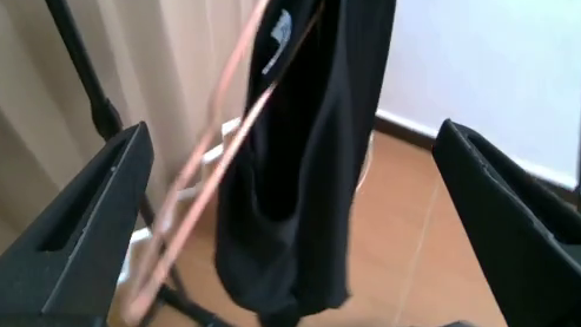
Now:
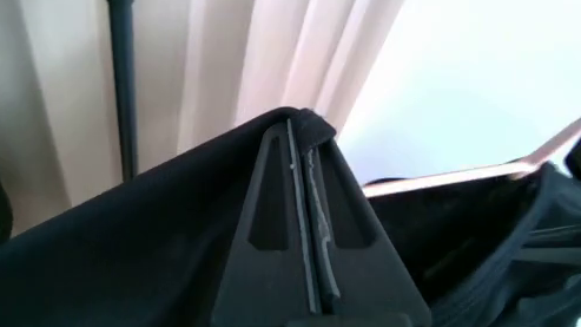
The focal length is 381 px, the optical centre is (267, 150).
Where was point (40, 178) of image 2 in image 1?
out of view
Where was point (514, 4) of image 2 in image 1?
out of view
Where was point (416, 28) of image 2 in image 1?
out of view
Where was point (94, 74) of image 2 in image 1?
out of view
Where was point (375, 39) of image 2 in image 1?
out of view
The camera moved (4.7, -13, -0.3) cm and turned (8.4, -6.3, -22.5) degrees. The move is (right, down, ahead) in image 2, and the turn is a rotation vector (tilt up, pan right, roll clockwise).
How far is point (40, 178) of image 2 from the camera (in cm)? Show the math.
Match in image 1: out of view, so can't triangulate
Depth ≈ 67.7 cm
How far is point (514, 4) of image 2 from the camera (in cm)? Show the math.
Match in image 1: out of view, so can't triangulate
Depth ≈ 101.5 cm
